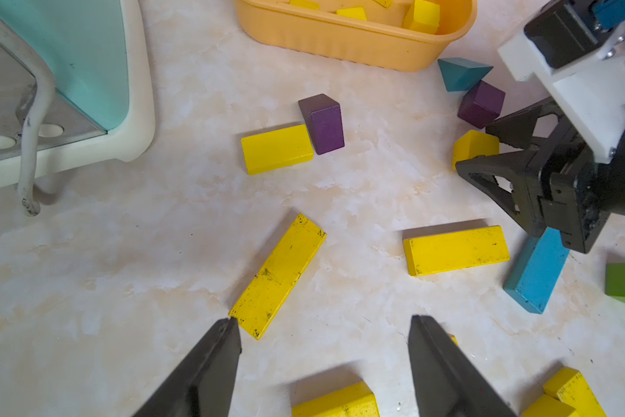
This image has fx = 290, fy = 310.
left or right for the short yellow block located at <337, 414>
right

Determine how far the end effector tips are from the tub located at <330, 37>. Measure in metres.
0.249

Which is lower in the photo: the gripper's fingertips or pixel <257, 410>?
pixel <257, 410>

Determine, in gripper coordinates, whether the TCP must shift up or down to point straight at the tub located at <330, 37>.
up

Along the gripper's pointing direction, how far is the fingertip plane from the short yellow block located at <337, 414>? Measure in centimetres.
4.4

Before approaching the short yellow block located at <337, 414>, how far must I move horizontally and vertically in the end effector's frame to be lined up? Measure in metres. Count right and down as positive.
[0.011, 0.138]

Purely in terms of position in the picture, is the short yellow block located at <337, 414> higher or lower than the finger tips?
lower

